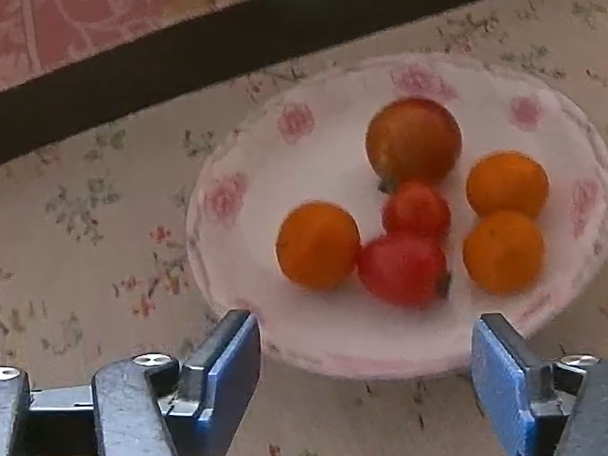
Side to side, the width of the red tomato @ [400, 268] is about 35 mm.
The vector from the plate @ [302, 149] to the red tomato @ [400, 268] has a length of 102 mm.
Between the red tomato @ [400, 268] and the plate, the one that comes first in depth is the red tomato.
